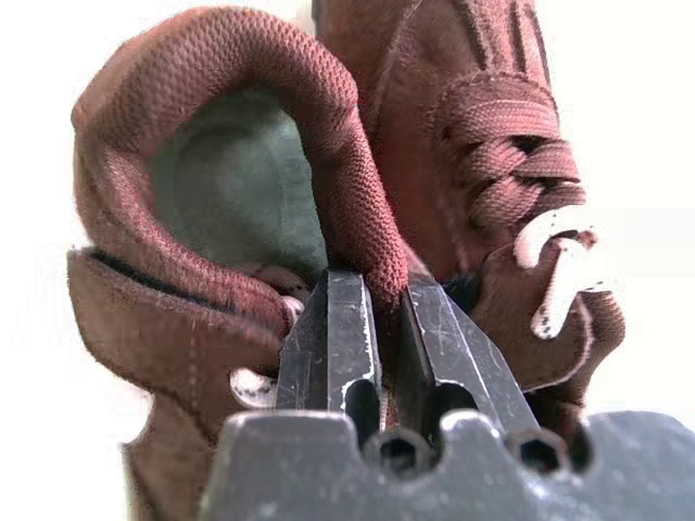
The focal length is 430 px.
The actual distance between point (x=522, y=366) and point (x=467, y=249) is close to 3 centimetres.
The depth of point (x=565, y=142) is 10 centimetres.
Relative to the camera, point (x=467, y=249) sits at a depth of 10 centimetres.
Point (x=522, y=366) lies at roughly 9 centimetres from the camera.
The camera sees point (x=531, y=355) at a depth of 9 centimetres.
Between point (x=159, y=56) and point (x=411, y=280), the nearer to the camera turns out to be point (x=159, y=56).
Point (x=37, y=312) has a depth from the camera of 10 centimetres.
